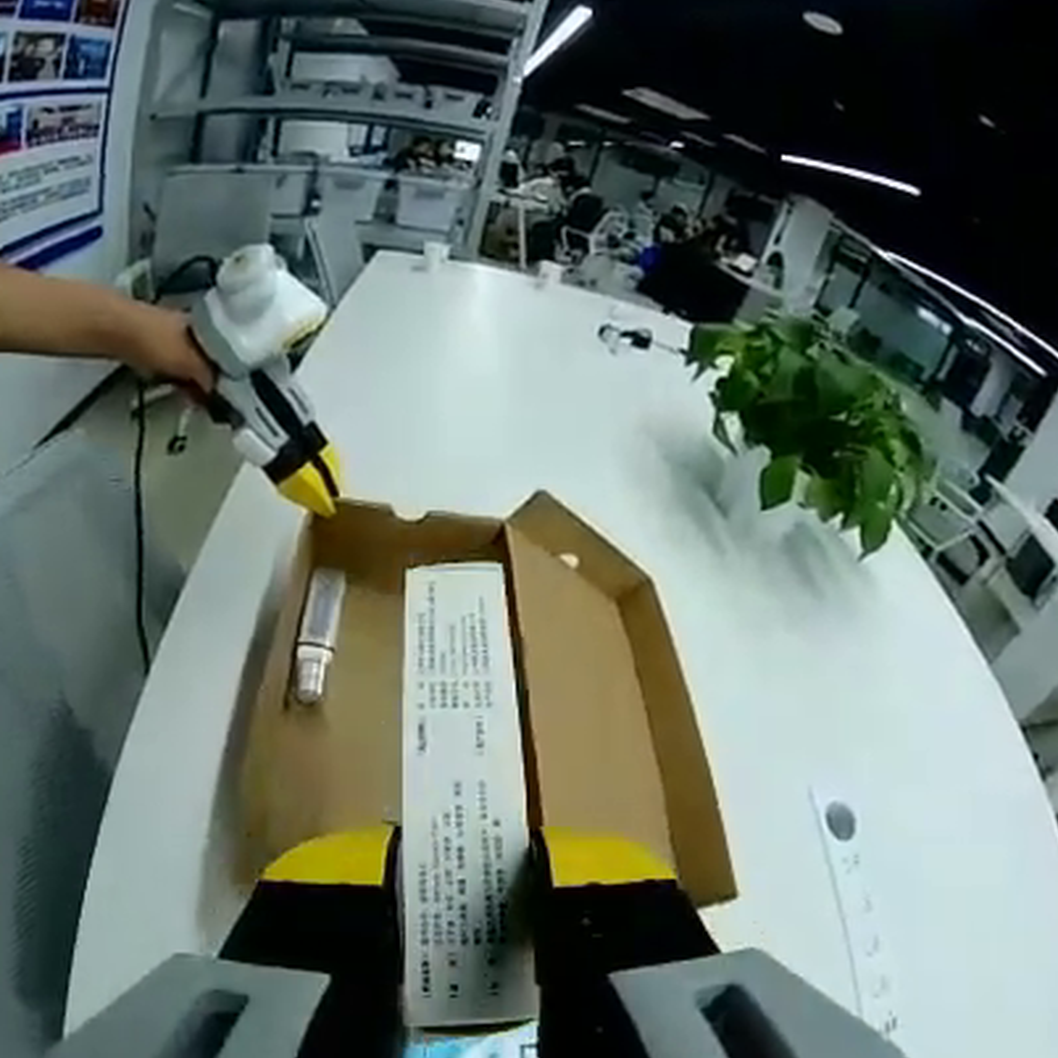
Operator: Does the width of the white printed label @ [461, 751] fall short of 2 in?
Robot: yes
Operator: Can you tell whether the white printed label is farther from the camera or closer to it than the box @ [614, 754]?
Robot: closer
